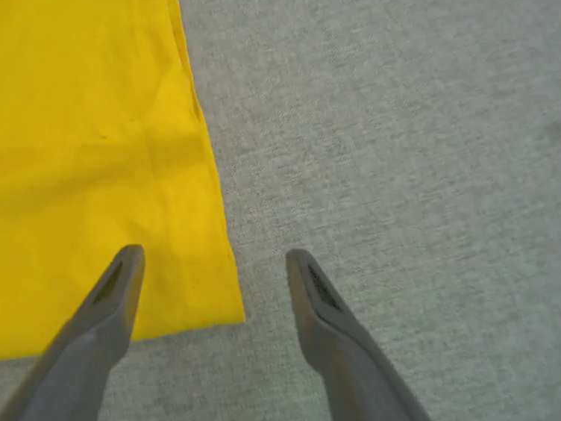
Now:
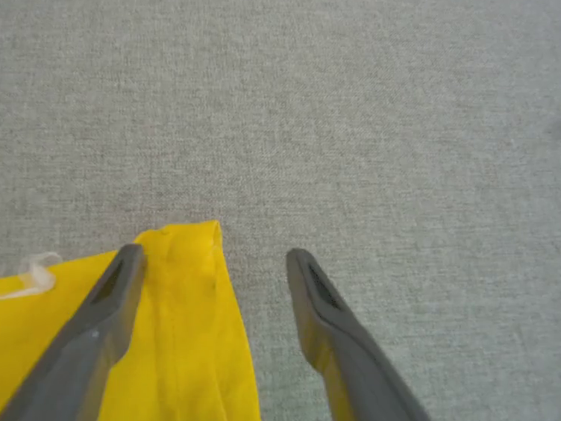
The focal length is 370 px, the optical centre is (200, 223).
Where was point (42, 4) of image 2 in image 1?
out of view
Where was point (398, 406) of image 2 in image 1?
on the gripper
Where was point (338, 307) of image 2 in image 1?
on the gripper
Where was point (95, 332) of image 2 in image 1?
on the gripper
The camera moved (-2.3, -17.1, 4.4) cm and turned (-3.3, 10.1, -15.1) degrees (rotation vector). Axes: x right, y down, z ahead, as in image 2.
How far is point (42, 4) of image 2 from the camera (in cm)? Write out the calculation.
In image 1: out of view, so can't triangulate
Depth by eye ≈ 15.5 cm
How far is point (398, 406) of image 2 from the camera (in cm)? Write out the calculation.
In image 1: it moves with the camera, so can't triangulate
Depth by eye ≈ 6.1 cm
